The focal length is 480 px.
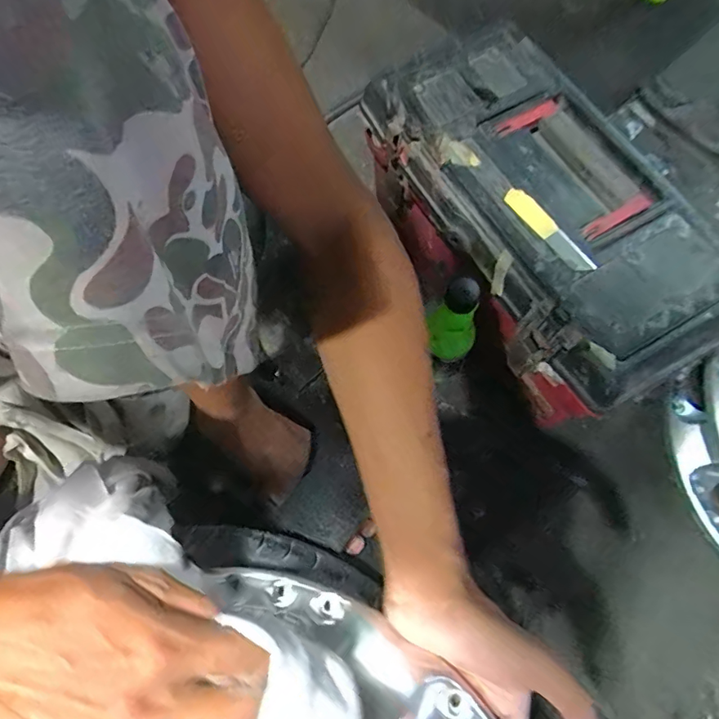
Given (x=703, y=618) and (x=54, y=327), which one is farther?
(x=703, y=618)

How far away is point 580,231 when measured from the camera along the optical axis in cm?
43.5

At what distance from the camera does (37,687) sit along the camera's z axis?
0.661ft

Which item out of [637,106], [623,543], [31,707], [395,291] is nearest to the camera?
[31,707]

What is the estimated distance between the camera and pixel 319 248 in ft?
0.98

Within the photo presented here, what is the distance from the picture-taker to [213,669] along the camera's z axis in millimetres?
225

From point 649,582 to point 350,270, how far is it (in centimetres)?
47.8

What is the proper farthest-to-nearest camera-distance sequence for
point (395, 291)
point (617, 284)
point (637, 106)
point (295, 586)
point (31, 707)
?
1. point (637, 106)
2. point (617, 284)
3. point (295, 586)
4. point (395, 291)
5. point (31, 707)

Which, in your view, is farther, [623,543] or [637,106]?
[637,106]

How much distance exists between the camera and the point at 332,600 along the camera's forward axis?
0.32 metres

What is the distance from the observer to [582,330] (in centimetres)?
40.4

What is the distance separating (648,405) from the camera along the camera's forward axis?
578mm

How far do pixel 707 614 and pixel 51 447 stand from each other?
717 mm

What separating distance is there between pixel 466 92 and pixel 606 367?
1.030ft

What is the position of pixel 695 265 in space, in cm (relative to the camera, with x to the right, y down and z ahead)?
(28.9, -8.1, 41.0)

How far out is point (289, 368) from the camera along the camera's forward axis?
2.016ft

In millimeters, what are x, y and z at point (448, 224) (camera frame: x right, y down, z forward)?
(89, -136, 482)

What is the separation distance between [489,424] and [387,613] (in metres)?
0.33

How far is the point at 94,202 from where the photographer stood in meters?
0.13

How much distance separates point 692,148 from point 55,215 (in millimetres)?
881

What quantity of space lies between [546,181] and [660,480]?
14.30 inches

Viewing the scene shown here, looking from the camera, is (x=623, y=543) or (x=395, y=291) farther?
(x=623, y=543)

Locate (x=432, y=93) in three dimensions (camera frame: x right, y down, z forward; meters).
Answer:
(0.077, -0.281, 0.505)
